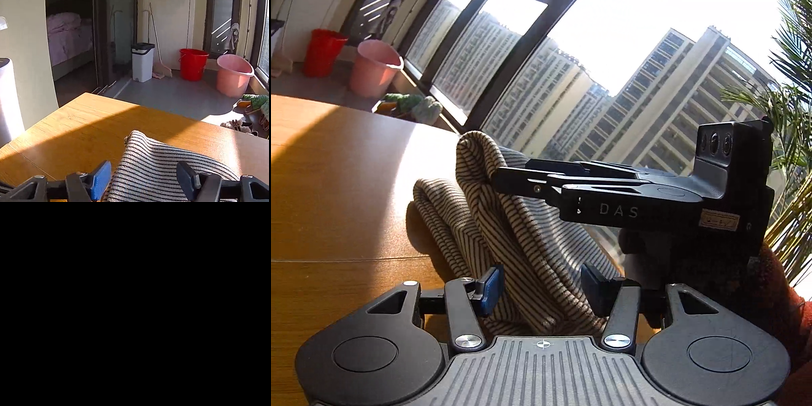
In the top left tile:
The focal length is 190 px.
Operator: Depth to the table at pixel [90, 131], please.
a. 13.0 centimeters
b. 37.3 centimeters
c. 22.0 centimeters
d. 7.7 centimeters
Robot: b.
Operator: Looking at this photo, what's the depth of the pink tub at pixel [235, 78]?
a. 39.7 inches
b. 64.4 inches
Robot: b.
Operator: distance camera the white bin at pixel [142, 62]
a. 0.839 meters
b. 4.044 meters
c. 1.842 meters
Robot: c.
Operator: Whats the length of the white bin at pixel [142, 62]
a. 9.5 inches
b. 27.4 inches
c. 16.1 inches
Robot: c.
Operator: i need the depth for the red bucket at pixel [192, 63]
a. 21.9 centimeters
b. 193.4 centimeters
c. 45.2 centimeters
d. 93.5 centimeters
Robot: b.
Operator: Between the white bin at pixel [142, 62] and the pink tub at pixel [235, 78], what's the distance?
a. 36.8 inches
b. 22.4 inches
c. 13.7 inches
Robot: a.
